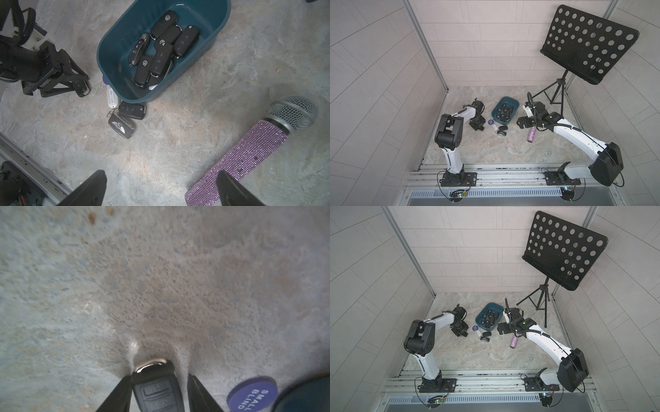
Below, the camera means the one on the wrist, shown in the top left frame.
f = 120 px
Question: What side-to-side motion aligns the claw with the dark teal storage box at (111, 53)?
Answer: Around 11.9 cm left.

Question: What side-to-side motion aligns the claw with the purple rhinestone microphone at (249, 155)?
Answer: Around 13.7 cm right.

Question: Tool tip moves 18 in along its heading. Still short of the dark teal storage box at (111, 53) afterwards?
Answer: no

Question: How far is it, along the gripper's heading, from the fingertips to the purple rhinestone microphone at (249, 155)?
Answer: 6.8 cm or so.

